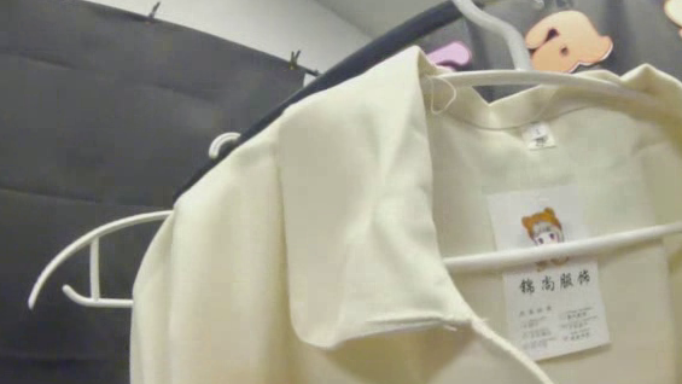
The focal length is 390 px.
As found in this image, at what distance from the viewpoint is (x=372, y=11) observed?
2.497m

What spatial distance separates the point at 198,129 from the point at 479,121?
1.082 metres

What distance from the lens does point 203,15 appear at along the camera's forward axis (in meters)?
1.505

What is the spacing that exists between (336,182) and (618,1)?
3.695ft

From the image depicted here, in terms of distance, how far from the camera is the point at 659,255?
0.150 metres

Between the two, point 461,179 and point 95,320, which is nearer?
point 461,179

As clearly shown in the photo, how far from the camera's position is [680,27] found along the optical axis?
0.585 metres

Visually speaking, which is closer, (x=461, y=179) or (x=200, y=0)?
(x=461, y=179)

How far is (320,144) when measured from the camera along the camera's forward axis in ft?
0.487

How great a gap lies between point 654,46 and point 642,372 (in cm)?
94.4

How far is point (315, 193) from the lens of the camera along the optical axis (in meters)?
0.144

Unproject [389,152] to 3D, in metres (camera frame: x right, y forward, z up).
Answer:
(0.015, 0.122, 0.014)

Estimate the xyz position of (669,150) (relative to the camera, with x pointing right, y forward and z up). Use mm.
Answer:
(186, 162, 29)

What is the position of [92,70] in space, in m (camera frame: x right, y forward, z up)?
(-0.751, 0.918, 0.398)

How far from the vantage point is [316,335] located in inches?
5.01

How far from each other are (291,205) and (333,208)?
27mm

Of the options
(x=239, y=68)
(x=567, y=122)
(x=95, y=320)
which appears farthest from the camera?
(x=239, y=68)

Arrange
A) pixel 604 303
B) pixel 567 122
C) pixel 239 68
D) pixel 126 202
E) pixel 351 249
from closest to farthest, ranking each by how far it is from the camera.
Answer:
1. pixel 351 249
2. pixel 604 303
3. pixel 567 122
4. pixel 126 202
5. pixel 239 68

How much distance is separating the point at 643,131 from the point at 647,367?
0.155m

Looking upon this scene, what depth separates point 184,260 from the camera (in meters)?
0.140

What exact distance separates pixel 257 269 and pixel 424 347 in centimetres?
7.1

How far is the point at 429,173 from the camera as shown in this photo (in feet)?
0.395
